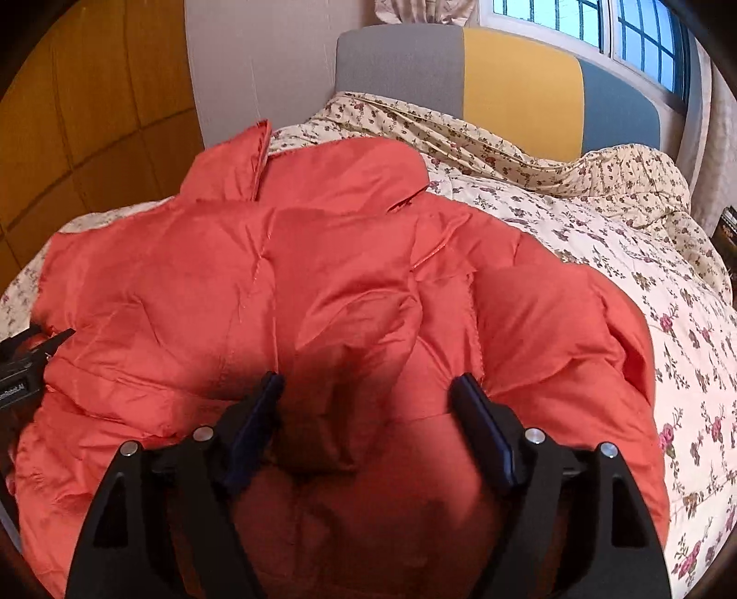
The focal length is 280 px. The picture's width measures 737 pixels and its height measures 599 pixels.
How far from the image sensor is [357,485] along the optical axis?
0.08 m

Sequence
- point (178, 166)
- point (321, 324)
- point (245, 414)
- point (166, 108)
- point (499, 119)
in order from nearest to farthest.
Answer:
point (245, 414)
point (321, 324)
point (499, 119)
point (166, 108)
point (178, 166)

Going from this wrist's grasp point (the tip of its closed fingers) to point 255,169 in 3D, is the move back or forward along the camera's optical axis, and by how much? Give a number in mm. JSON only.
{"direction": "forward", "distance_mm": 26}

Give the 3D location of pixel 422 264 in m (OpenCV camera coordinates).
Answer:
(0.028, -0.023, 0.143)

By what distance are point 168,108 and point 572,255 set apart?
166.3 centimetres

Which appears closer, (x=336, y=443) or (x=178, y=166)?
(x=336, y=443)

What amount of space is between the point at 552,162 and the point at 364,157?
2.139ft

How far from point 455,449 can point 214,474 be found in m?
0.07

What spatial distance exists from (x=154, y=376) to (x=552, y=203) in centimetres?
57.3

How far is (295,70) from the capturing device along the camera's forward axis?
2.857 feet

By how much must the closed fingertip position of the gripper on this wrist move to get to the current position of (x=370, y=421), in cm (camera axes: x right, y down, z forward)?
(0.0, 0.2, -3.7)

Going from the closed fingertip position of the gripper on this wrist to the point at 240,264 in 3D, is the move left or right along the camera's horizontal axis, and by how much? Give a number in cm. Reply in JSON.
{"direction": "left", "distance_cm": 6.3}

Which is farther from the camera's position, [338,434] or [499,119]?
[499,119]

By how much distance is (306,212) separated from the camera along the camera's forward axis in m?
0.15

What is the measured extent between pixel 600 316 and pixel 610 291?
0.03 meters

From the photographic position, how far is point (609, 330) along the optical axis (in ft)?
0.32

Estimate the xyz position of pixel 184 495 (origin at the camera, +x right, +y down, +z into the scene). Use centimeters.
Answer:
(-4.1, 4.2, 4.4)

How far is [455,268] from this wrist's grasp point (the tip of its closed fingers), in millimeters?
73

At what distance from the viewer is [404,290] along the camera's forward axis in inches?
4.84

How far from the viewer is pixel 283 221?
0.477 ft

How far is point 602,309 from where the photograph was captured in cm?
10.3

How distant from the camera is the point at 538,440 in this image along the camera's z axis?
62 millimetres

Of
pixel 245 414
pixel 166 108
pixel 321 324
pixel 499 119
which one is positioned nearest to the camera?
pixel 245 414

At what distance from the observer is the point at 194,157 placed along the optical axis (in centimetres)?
118.9

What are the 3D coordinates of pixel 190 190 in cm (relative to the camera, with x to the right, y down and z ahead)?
(-12.1, -8.2, 15.4)

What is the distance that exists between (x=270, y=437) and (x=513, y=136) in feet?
2.80
